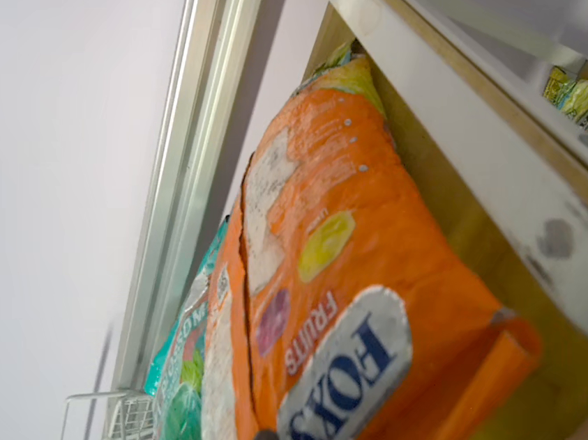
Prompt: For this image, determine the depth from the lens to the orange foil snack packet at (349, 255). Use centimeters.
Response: 8.9

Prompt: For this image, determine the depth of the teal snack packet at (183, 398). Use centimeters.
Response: 24.3

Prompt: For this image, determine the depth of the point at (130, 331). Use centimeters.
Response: 33.3

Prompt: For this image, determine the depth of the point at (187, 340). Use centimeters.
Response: 24.6

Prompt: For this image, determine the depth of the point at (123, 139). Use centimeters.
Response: 26.1

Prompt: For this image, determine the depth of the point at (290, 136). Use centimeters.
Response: 13.8

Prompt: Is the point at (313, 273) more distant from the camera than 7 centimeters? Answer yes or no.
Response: yes

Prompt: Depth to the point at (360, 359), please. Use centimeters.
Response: 7.1

